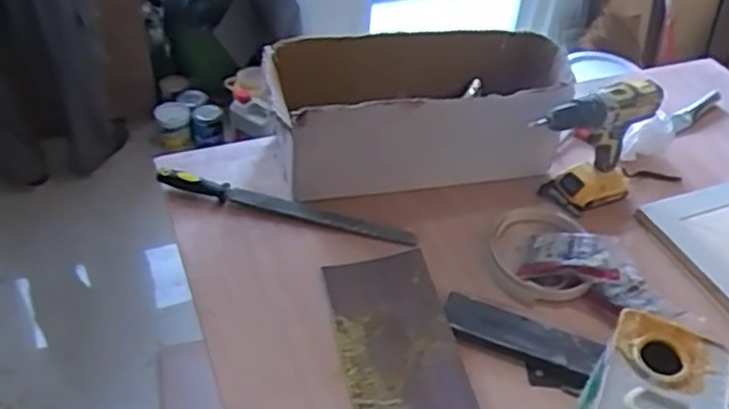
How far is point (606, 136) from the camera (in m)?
1.046
